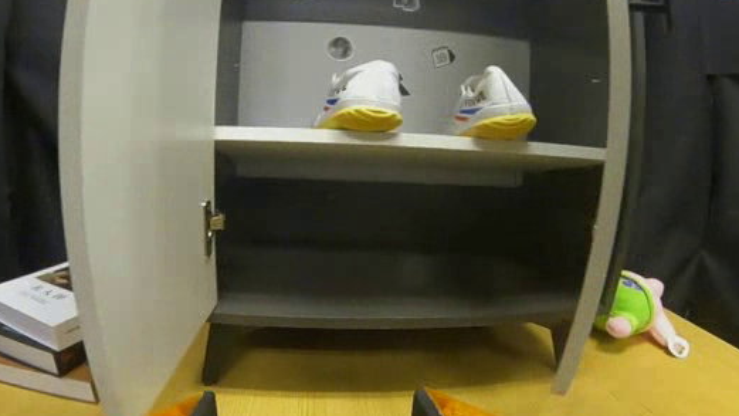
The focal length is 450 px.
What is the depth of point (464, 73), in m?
0.710
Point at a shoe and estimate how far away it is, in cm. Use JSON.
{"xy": [495, 117], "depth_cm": 43.2}
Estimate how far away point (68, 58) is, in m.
0.187
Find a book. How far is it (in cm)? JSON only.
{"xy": [73, 386], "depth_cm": 43.6}
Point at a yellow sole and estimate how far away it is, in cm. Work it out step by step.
Position in the image: (375, 121)
Opposite edges: (328, 119), (400, 119)
Apparent size = 400 - 328 = 72 px
Real size: about 7.1 cm
Depth = focal length * real size / apparent size = 450 * 7.1 / 72 = 44.4 cm
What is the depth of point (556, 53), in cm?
59.0
